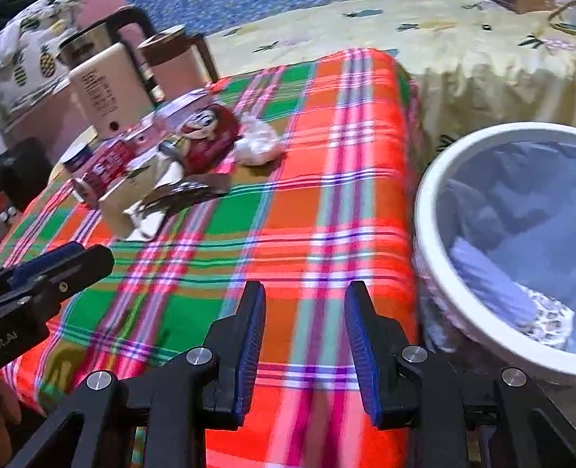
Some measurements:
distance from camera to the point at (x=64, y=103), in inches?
Around 40 in
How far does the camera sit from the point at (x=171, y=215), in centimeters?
Around 30 cm
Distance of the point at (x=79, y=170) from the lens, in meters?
Around 0.35 m
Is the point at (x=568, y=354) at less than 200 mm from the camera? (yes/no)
Yes
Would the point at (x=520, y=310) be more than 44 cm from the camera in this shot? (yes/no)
No
